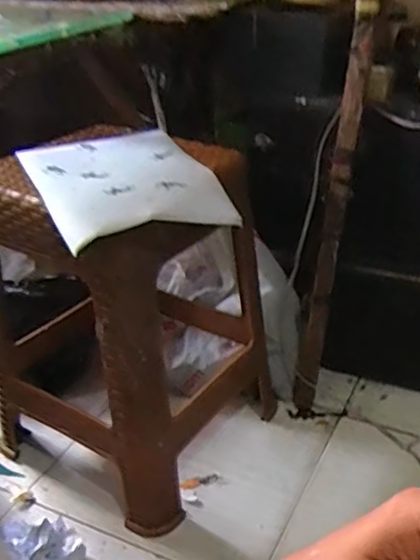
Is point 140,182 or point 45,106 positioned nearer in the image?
point 140,182

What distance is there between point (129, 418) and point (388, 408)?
20.59 inches

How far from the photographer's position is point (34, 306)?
1.14m

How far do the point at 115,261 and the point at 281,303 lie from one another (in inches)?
17.60

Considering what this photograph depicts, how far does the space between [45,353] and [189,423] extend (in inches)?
13.06

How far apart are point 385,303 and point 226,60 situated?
48.7 cm

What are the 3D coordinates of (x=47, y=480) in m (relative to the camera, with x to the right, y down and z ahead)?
(-0.263, 0.326, 0.933)

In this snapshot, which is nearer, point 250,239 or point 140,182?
point 140,182

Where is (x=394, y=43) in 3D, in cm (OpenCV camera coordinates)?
(29.0, -36.3, 98.9)

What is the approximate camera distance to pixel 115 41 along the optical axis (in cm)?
88.7

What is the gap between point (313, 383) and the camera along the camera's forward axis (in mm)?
1086

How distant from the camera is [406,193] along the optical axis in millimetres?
940

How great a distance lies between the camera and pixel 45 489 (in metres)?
0.92

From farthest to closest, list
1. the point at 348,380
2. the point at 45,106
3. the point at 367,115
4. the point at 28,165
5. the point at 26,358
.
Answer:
1. the point at 45,106
2. the point at 348,380
3. the point at 26,358
4. the point at 367,115
5. the point at 28,165

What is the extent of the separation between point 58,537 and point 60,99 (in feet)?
3.23

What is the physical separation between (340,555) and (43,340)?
855 mm

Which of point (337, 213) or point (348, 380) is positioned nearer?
point (337, 213)

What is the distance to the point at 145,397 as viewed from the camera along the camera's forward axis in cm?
76.6

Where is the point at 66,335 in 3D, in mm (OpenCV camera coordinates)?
(-251, 102, 1048)

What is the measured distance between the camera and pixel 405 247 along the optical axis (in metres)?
0.98

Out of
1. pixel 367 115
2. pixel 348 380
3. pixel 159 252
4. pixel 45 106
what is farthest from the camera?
pixel 45 106

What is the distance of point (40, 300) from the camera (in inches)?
45.34

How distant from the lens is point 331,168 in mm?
917
